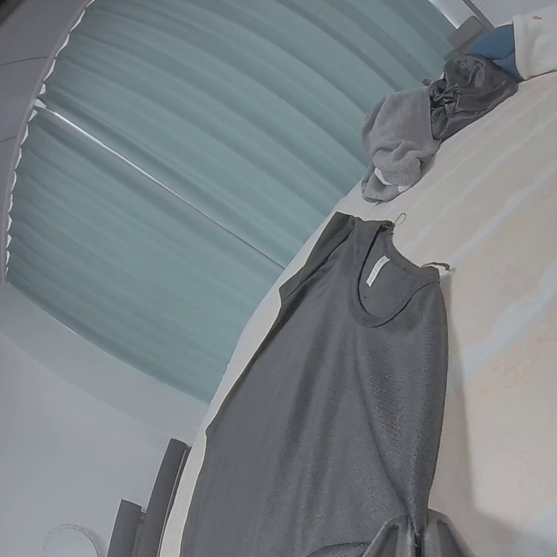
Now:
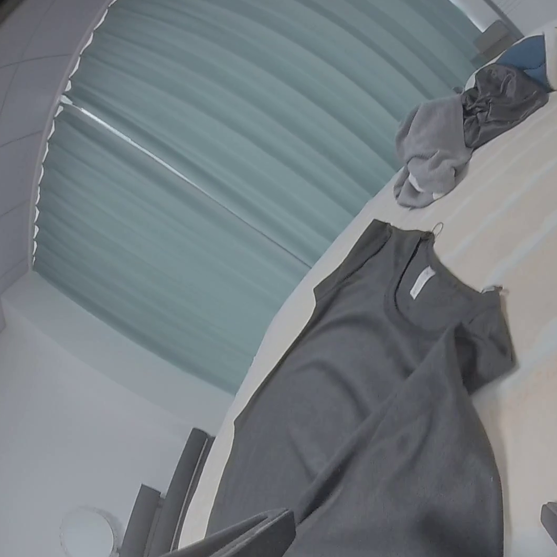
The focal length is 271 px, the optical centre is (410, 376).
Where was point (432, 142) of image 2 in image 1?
[397, 134]
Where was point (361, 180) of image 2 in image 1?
[334, 179]
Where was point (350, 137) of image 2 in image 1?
[321, 136]
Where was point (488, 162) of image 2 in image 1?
[454, 152]
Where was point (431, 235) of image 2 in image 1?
[390, 224]
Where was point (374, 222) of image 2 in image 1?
[337, 215]
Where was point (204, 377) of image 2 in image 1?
[180, 385]
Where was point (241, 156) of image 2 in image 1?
[212, 157]
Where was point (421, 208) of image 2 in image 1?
[387, 201]
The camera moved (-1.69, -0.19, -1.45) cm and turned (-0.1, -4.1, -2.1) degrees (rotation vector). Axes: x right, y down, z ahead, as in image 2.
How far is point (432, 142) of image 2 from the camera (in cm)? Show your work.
Match in image 1: (397, 134)
Lens distortion: too large to triangulate
Depth ≈ 33.5 cm
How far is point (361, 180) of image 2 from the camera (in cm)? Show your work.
Match in image 1: (334, 179)
Lens distortion: too large to triangulate
Depth ≈ 130.2 cm
